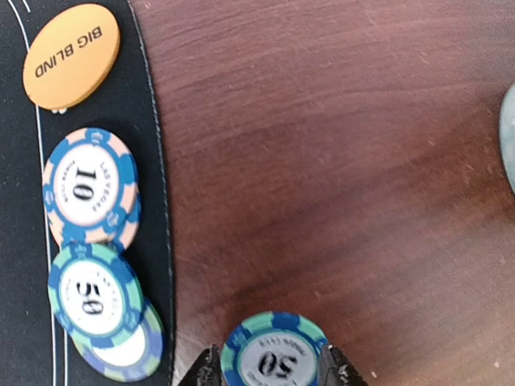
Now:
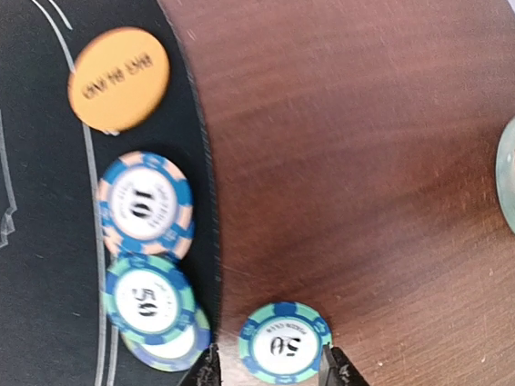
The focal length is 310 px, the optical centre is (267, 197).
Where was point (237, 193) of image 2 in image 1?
[190, 170]
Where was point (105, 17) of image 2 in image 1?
out of view
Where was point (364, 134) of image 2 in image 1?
[341, 98]
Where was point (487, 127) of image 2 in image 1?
[486, 92]
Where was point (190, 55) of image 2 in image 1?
[144, 25]
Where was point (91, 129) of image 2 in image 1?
[40, 109]
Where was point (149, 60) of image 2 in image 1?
[100, 32]
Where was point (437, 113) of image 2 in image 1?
[427, 75]
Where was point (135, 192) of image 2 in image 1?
[76, 171]
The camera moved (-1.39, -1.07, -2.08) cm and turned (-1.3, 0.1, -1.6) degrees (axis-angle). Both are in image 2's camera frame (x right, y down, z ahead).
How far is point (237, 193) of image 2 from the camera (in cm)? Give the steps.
Same point in image 1: (190, 170)
Lens distortion: small
Without the rotation = (190, 170) rotated by (1.3, -0.1, 1.6) degrees = (190, 161)
Parallax in x = 190 − 237 = -47 px
Pixels from centre = 190 − 267 = -77 px
Depth = (focal length × move right − pixels from centre × move ahead) ÷ parallax = (310 × (-1.39) − (-77) × (-2.08)) ÷ (-47) = (-430.9 − 160.16) ÷ (-47) = -591.06 ÷ (-47) = 12.6 cm
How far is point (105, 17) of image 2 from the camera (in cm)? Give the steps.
Same point in image 1: out of view, so can't triangulate
Estimated depth ≈ 12.2 cm
